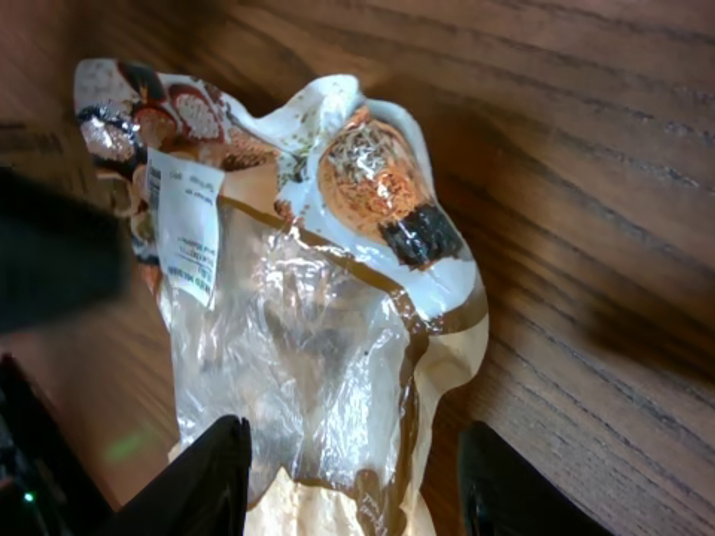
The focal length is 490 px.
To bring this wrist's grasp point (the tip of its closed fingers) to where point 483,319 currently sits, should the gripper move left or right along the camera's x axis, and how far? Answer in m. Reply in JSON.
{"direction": "right", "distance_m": 0.028}

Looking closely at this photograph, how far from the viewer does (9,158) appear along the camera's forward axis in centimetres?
20.0

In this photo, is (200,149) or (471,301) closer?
(471,301)

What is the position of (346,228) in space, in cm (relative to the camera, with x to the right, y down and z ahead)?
(-0.3, -0.9, 11.5)

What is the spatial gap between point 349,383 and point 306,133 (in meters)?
0.065

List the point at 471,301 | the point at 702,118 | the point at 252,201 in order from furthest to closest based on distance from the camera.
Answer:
the point at 252,201 > the point at 471,301 > the point at 702,118

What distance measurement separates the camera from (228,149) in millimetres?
138

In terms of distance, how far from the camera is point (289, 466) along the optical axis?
14.3 cm

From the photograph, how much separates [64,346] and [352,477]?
0.295 meters

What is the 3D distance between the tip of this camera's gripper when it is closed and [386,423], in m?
0.027

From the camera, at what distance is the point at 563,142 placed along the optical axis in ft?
0.328

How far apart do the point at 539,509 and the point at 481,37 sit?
93 mm

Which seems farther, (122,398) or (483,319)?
(122,398)

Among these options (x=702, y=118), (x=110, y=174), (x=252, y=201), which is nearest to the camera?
(x=702, y=118)

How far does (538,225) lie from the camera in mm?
107

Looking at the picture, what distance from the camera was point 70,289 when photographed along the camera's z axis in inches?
4.75

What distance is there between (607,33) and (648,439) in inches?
3.33

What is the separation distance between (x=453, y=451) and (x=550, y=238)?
0.228 feet

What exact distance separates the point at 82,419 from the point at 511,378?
34.6 cm

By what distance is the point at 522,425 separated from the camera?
0.122 m

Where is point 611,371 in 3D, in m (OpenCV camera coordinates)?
(0.056, 0.023, 0.105)

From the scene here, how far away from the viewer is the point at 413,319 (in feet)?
0.367

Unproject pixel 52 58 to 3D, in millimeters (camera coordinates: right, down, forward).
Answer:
(-153, -105, 243)

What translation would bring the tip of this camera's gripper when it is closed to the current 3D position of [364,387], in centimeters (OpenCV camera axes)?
(0.0, -0.4, 2.8)

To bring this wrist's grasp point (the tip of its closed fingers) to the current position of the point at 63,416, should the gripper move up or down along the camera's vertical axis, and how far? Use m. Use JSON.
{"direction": "down", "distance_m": 0.084}

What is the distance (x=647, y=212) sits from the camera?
0.093 m

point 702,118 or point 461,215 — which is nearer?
point 702,118
